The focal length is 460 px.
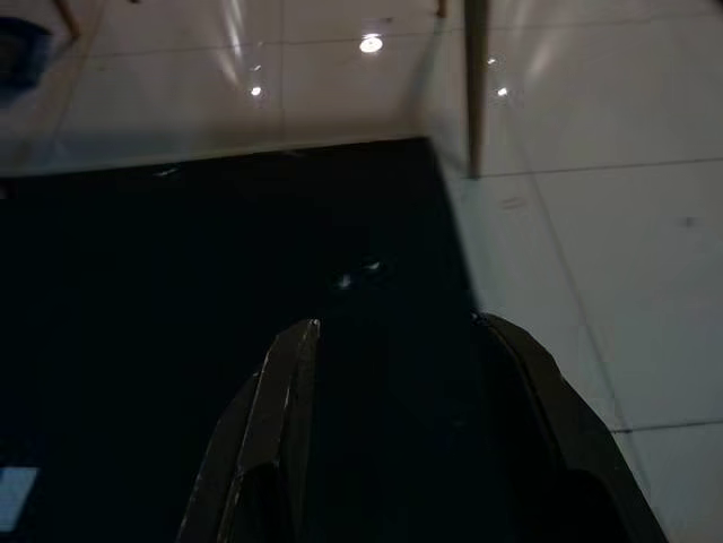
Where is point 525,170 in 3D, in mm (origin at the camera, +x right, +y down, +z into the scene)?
(361, -212, 1024)

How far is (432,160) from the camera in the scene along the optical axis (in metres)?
1.040

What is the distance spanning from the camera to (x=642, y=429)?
0.748 meters

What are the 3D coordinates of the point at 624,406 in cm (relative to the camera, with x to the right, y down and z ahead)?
(43.3, 23.3, 76.6)

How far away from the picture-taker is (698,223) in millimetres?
931

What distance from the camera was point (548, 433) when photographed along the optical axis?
0.071 meters

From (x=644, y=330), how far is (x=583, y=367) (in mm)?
140

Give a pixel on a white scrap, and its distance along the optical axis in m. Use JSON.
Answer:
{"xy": [375, 267], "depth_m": 0.895}

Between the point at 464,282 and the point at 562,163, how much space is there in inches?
15.44

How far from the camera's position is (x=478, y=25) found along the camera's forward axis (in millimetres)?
767

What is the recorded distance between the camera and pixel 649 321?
2.744 feet

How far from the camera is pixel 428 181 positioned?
100.7cm

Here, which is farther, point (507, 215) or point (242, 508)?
point (507, 215)

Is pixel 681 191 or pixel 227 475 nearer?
pixel 227 475

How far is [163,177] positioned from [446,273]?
66.5 centimetres

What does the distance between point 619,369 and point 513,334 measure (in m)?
0.826

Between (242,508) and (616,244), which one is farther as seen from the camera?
(616,244)

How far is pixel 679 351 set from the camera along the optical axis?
31.85 inches
